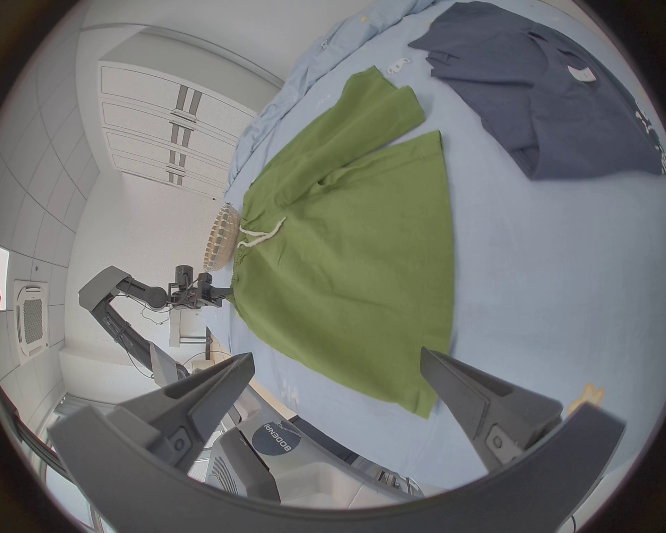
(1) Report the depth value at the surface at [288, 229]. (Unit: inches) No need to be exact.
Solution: 11 inches.
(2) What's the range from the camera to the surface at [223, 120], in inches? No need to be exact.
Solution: 41 inches.
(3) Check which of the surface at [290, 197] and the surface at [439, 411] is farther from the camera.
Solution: The surface at [290, 197].
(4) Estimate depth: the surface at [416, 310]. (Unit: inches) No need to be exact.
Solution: 5 inches.
